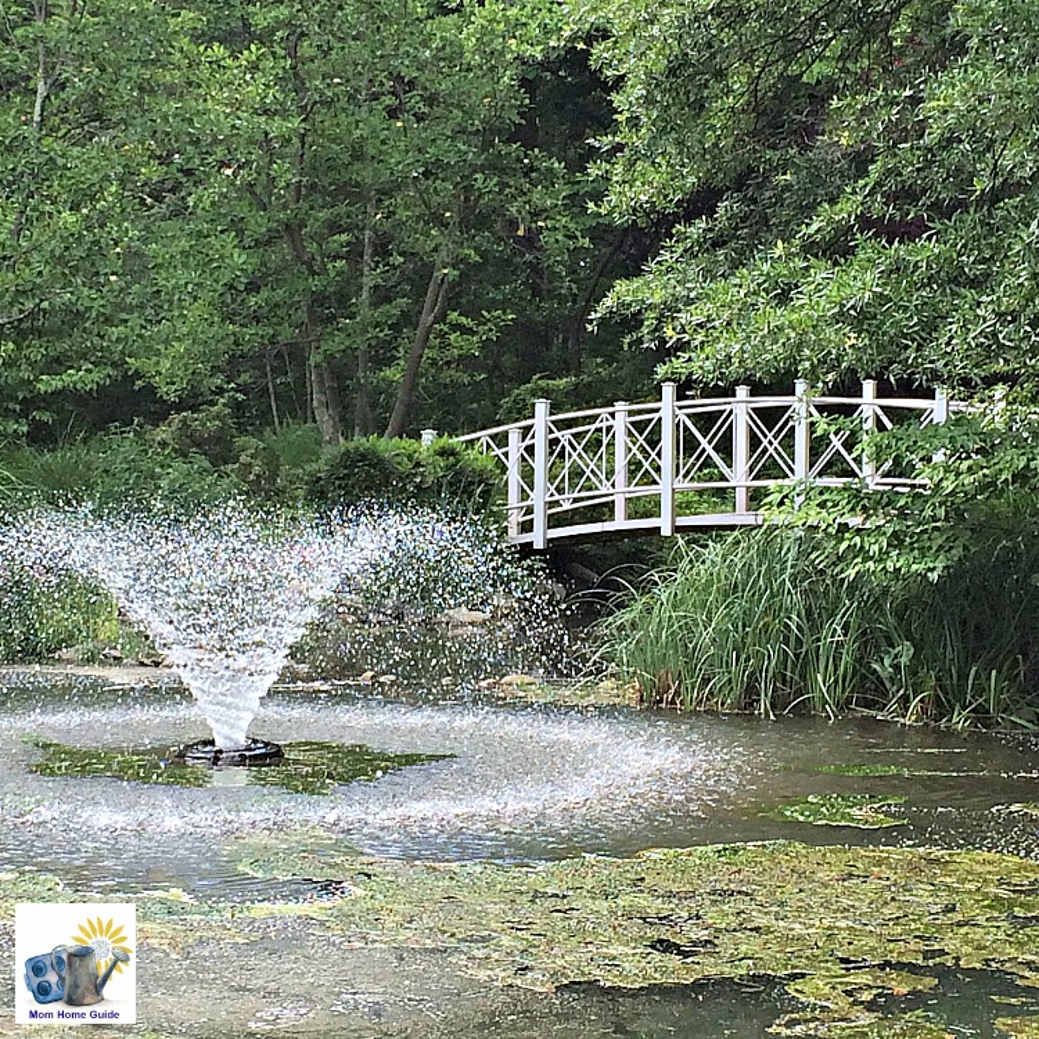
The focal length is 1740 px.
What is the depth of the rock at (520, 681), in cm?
1243.0
